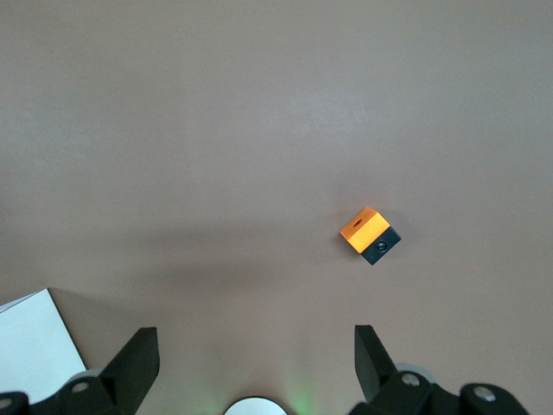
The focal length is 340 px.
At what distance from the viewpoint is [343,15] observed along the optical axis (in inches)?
23.45

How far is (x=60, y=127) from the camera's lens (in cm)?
61.7

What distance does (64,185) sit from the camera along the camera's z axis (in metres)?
0.632

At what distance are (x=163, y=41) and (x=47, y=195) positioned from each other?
0.366 meters

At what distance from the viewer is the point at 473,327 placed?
684 mm

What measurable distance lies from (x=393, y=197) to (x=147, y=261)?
0.496 meters

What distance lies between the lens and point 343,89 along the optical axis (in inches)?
24.16

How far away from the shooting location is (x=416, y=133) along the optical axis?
62.7 cm

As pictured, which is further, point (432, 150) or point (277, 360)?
point (277, 360)

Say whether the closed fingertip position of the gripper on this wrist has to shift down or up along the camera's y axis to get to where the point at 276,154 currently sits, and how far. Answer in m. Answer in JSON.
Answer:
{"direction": "up", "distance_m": 0.162}

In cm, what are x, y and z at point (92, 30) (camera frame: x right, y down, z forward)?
(-33.3, -32.0, 59.4)

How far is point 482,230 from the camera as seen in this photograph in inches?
25.77

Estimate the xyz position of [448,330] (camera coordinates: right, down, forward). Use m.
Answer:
(0.349, 0.251, 0.684)

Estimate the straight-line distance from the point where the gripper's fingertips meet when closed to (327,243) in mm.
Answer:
502

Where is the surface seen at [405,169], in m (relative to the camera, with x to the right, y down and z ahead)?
(0.242, -0.076, 0.636)

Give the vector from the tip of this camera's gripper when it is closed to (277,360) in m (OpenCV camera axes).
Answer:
(0.009, 0.255, 0.525)

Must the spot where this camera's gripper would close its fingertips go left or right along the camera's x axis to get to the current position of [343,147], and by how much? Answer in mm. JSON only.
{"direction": "right", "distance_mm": 133}

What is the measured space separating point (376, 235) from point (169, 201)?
0.387 metres

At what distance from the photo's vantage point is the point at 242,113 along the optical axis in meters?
0.618

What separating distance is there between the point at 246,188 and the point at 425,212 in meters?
0.349

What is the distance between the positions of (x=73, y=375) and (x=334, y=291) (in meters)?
0.532

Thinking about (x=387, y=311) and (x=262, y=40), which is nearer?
(x=262, y=40)

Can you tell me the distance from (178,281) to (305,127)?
15.26 inches

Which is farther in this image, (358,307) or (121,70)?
(358,307)

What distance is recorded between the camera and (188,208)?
0.641m
